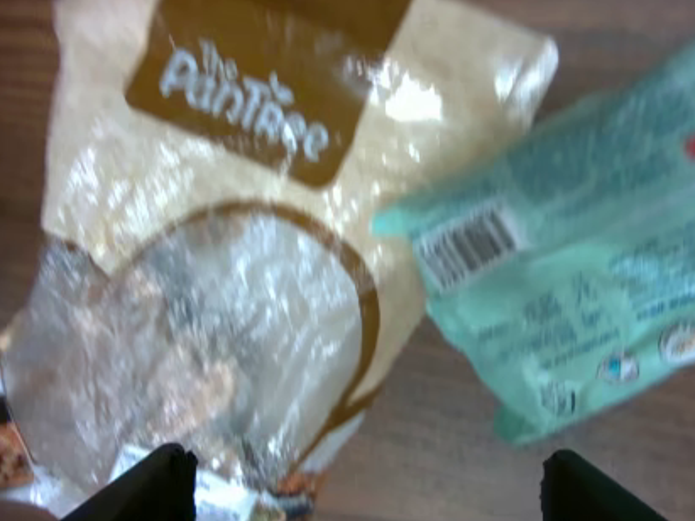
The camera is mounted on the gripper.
how long is the barcode at (x=459, y=251)
No need to be exact. around 1 in
